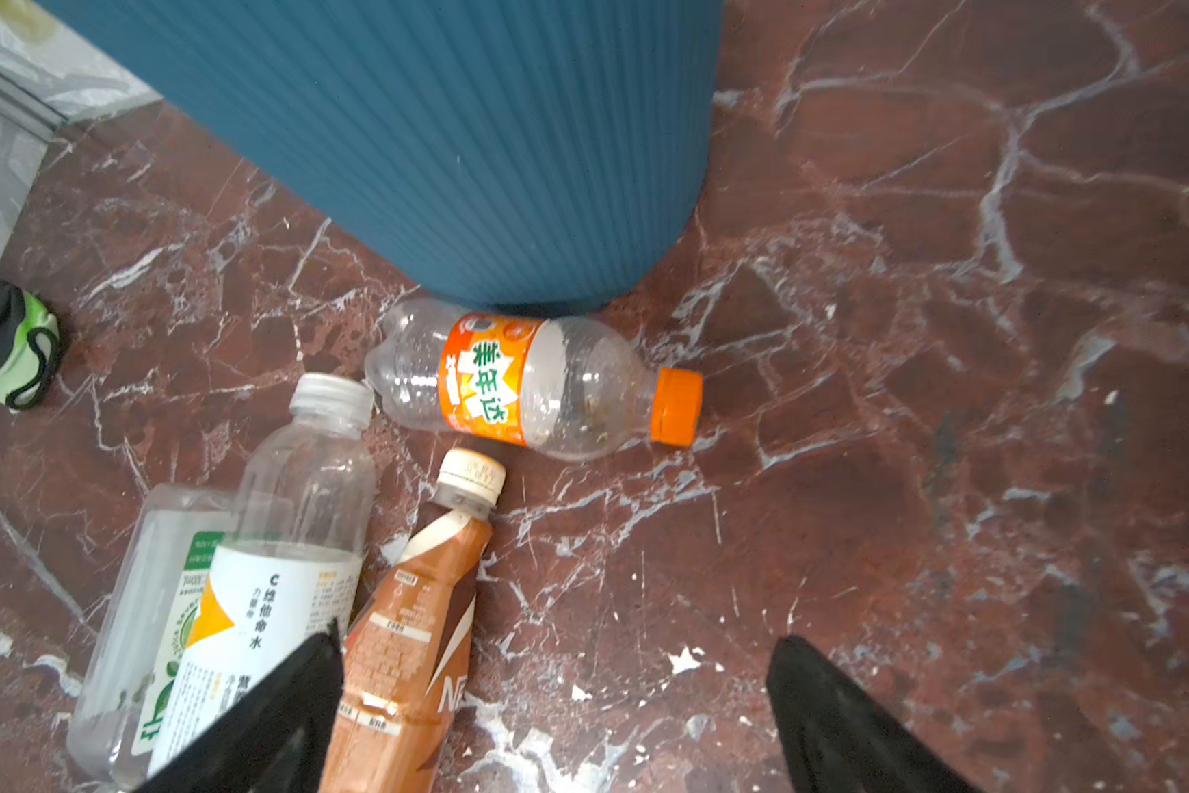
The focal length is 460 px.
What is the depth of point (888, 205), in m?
0.225
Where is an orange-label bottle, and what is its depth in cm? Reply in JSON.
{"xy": [481, 367], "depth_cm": 20.1}
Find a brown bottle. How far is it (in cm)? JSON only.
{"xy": [409, 635], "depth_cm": 19.2}
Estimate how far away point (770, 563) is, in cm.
20.2
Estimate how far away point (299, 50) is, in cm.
10.1
